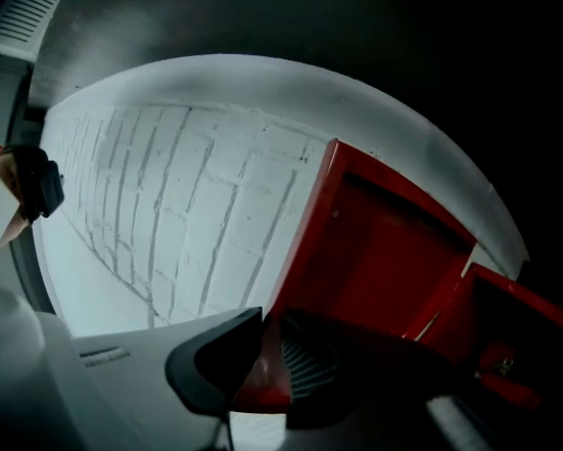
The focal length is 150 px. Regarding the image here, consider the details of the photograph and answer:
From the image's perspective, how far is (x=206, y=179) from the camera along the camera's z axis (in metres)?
0.194

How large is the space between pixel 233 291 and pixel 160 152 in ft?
0.816

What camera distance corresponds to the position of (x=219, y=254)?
0.672 ft

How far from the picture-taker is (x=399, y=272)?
4.48 inches

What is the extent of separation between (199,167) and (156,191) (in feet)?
0.305

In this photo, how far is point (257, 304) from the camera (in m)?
0.206

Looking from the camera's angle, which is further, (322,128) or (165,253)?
(165,253)

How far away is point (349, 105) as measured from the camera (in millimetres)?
146

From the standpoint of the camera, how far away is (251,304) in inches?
8.14

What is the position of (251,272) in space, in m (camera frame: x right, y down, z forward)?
(-0.040, 0.064, 0.202)

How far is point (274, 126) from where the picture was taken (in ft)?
0.569

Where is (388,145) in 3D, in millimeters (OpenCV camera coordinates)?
(126, -95, 153)

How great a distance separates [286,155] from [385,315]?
20.0cm

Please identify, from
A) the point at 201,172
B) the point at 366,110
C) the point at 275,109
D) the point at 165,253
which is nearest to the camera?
the point at 366,110

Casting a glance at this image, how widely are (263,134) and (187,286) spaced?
0.256 metres

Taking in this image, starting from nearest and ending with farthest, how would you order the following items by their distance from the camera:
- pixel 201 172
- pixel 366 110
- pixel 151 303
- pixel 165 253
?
pixel 366 110
pixel 201 172
pixel 165 253
pixel 151 303

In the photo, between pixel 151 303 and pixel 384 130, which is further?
pixel 151 303

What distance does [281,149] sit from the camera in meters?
0.177

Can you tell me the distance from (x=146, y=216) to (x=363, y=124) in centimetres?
34.7

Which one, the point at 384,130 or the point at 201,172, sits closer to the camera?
the point at 384,130

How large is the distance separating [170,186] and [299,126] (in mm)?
203

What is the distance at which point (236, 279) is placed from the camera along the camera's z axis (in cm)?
20.6

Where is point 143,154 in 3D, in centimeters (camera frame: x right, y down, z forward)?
(-23.8, -12.8, 20.3)
